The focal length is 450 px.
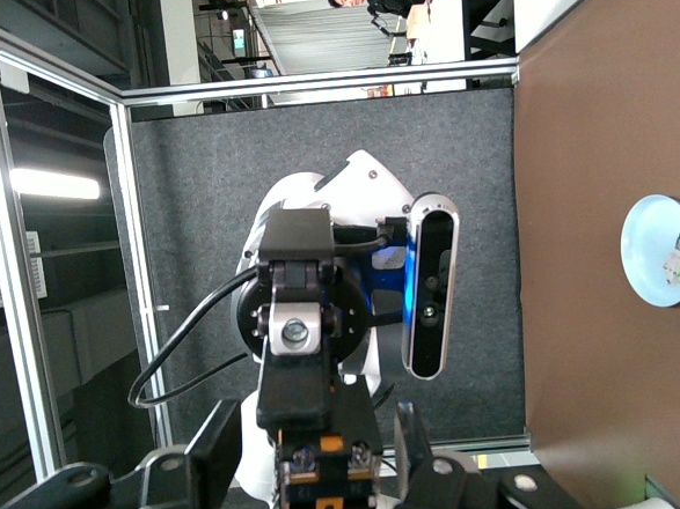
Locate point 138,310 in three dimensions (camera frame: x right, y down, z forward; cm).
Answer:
(-64.1, 17.9, 143.2)

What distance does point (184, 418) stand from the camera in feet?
5.055

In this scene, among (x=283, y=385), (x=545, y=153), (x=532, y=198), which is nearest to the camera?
(x=283, y=385)

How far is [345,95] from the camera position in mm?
1395

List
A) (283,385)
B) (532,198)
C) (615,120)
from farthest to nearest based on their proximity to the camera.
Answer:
(532,198), (615,120), (283,385)

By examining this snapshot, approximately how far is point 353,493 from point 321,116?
138.4 centimetres

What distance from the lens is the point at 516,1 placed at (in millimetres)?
1261

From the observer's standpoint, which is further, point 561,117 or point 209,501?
point 561,117

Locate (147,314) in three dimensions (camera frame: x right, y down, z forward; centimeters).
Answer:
(-59.7, 18.6, 139.8)

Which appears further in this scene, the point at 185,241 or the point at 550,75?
the point at 185,241

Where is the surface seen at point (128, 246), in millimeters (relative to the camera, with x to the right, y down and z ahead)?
(-668, -23, 1421)

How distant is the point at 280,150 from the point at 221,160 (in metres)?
0.192

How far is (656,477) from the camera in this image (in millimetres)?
795

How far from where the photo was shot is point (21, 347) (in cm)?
84.8

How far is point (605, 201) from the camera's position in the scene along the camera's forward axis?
35.45 inches

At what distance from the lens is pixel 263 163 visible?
143.3 centimetres

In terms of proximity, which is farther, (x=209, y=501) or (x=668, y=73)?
(x=668, y=73)

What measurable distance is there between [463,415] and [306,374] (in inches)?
59.97

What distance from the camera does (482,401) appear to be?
1479mm

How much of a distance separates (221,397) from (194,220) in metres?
0.607

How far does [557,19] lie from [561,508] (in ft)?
3.999

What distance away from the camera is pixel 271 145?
1.424 m

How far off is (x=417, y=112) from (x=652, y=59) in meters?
0.717
